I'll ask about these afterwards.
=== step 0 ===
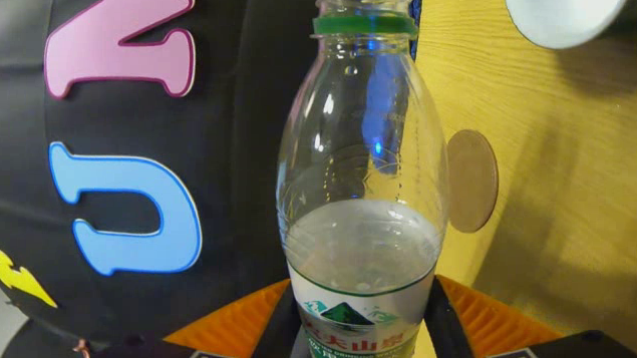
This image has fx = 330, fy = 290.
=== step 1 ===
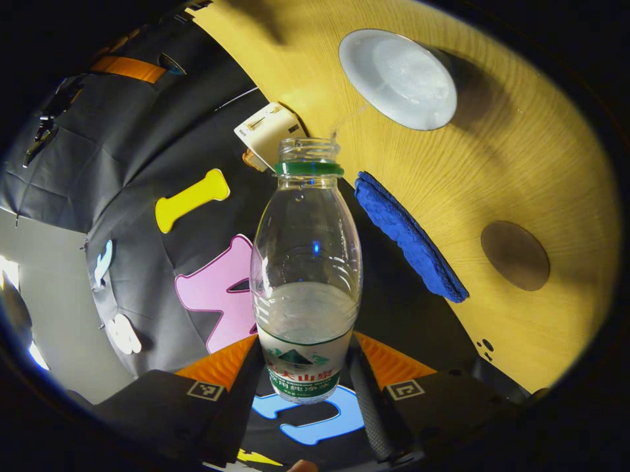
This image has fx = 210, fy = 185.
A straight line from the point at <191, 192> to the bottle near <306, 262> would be 71 centimetres long.
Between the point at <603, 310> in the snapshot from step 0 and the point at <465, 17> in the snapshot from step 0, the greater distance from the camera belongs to the point at <465, 17> in the snapshot from step 0.
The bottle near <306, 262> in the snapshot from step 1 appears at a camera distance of 9 centimetres.
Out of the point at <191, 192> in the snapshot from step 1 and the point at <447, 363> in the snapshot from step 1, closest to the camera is the point at <447, 363> in the snapshot from step 1.
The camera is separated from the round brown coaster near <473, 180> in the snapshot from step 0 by 24 centimetres.
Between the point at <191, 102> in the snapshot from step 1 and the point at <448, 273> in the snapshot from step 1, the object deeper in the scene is the point at <191, 102> in the snapshot from step 1.
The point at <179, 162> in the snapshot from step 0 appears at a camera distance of 53 centimetres.
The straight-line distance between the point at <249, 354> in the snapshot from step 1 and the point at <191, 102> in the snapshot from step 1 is 82 centimetres.
